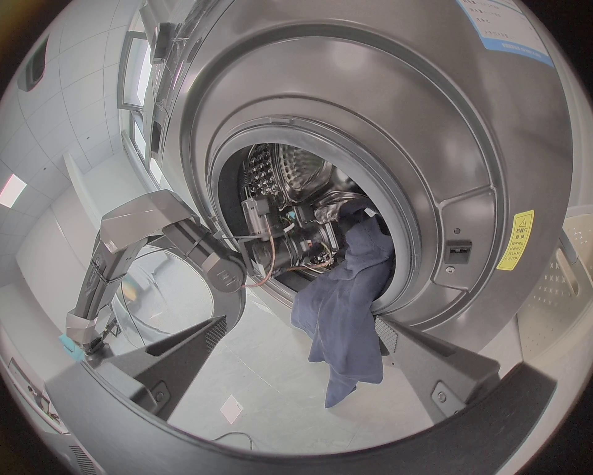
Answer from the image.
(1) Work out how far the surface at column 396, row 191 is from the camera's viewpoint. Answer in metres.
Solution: 0.100 m
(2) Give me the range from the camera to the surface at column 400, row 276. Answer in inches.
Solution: 5.6 in
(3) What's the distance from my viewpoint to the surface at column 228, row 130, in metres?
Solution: 0.146 m
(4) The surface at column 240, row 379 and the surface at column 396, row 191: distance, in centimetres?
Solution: 77.5 cm
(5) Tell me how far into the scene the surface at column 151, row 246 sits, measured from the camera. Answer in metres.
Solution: 0.265 m
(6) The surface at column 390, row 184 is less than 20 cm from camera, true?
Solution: yes
